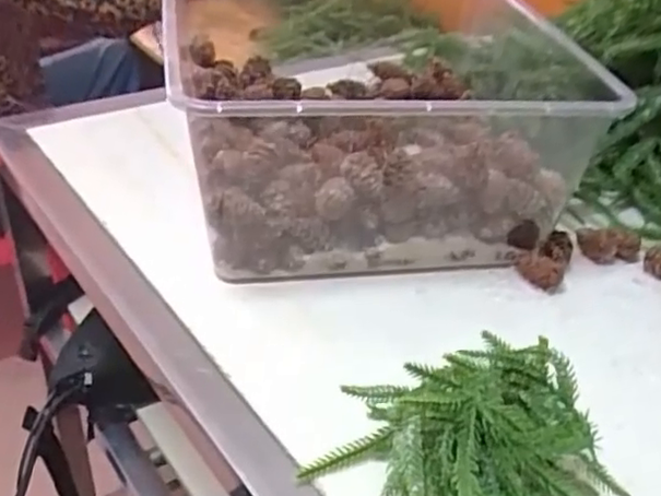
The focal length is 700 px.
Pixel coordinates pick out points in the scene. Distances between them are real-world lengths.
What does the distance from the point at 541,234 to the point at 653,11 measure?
0.231 metres

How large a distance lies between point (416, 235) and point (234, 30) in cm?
120.6

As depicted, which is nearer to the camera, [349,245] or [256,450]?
[256,450]

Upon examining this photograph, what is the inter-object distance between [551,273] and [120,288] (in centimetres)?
30.3

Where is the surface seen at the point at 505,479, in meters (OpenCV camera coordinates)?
(0.086, 0.114, 0.341)

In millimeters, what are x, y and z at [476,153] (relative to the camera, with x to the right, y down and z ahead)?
(96, -62, 455)

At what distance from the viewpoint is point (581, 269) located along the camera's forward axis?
1.743 ft

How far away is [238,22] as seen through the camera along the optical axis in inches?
62.70

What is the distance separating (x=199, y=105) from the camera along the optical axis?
0.385m

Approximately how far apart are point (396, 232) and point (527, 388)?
15.8 centimetres

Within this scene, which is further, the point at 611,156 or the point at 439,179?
the point at 611,156

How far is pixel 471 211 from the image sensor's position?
48.7 cm

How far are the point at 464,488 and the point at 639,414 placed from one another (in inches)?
6.51

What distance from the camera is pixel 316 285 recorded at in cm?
49.9

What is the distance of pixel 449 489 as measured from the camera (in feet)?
1.105

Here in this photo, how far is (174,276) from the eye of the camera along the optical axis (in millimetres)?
499

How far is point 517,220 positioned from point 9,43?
879mm

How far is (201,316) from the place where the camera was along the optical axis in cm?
48.0

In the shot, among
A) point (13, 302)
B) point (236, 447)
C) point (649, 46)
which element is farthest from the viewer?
point (13, 302)

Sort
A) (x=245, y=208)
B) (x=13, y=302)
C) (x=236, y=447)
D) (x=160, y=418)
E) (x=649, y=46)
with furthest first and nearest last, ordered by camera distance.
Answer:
(x=13, y=302), (x=160, y=418), (x=649, y=46), (x=245, y=208), (x=236, y=447)

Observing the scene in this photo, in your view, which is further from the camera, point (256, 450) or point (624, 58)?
point (624, 58)

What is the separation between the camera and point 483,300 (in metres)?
0.497

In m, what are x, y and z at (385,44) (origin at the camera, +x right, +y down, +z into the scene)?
(0.065, -0.243, 0.832)
